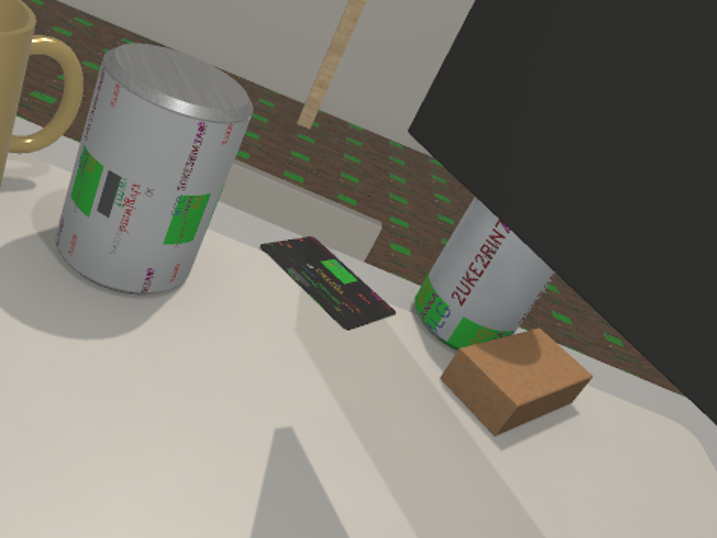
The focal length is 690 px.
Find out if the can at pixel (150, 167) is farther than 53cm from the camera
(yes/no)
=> No
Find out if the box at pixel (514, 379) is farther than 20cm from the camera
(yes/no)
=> Yes
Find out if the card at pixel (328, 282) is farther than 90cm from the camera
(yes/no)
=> No
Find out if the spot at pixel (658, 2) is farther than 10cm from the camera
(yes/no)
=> Yes
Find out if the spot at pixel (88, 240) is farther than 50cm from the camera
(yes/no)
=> No
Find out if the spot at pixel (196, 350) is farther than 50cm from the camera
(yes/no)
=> No
